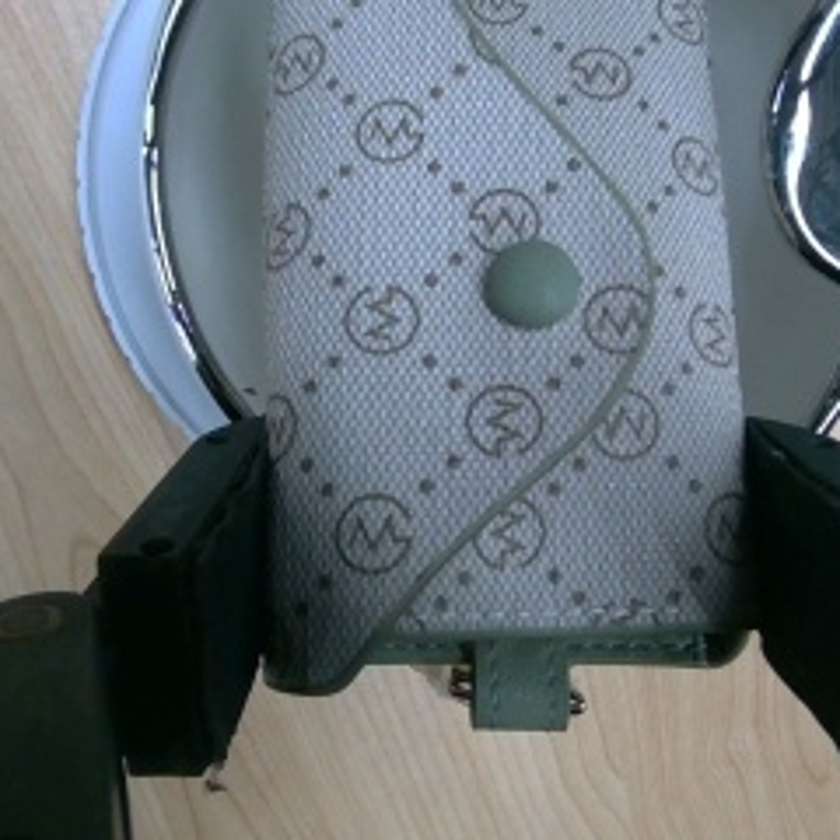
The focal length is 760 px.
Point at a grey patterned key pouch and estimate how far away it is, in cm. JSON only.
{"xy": [509, 407], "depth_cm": 8.4}
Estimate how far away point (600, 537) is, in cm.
8.4
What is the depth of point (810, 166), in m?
0.104
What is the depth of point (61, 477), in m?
0.190
